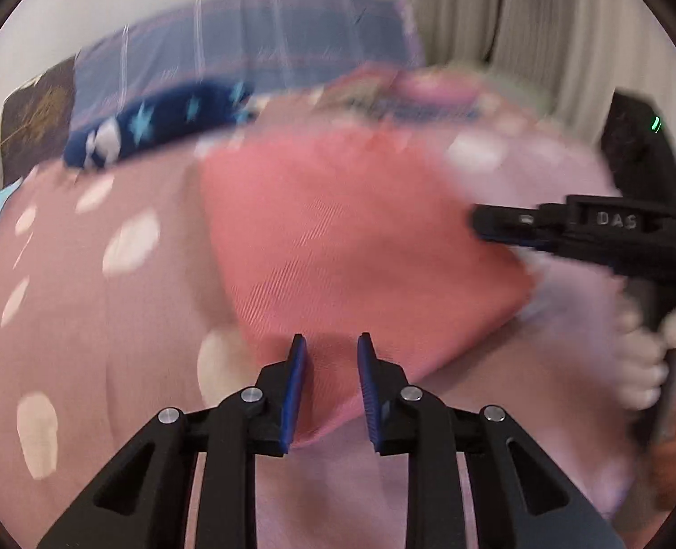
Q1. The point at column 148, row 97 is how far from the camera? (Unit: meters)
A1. 0.291 metres.

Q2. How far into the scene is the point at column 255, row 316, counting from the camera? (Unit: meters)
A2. 0.136 metres.

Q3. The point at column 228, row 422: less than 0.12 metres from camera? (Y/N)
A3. Y.

